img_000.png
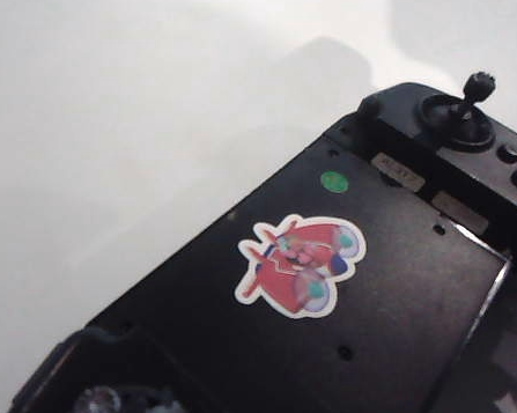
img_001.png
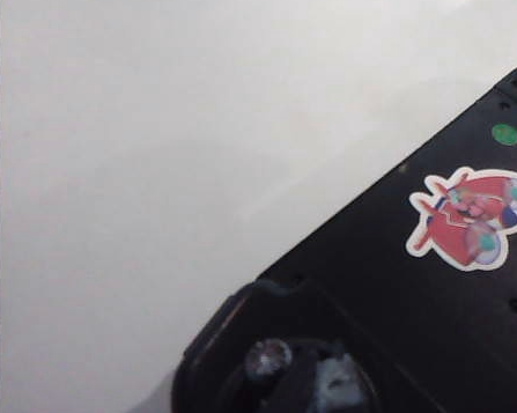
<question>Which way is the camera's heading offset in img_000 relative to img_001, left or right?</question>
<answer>right</answer>
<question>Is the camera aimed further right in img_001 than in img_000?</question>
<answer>no</answer>
